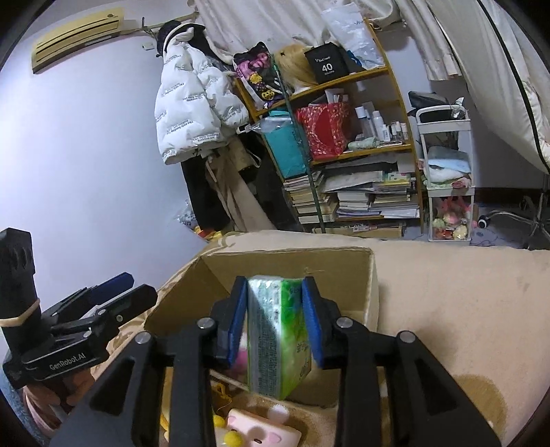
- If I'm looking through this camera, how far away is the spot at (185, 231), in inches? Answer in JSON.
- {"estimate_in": 51.5}
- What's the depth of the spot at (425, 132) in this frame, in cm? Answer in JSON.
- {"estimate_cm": 49.6}
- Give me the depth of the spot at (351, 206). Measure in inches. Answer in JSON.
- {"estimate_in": 39.4}
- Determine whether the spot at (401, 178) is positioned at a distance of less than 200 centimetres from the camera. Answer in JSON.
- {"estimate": true}
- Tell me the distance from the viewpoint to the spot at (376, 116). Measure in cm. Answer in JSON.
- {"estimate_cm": 77.2}
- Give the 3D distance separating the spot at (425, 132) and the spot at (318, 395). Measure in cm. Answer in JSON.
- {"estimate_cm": 72.5}
